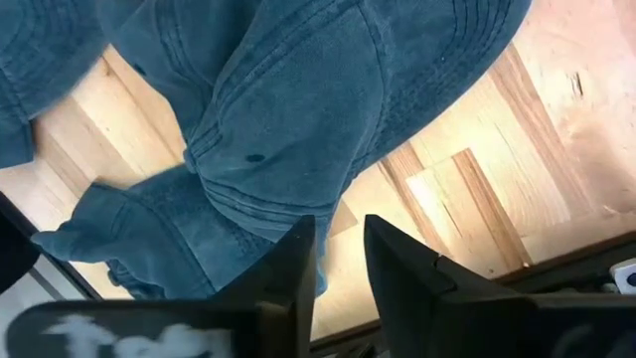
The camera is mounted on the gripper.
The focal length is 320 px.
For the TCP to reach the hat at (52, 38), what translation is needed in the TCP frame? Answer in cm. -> Left: 18.5 centimeters, then up: 6.8 centimeters, then forward: 13.2 centimeters.
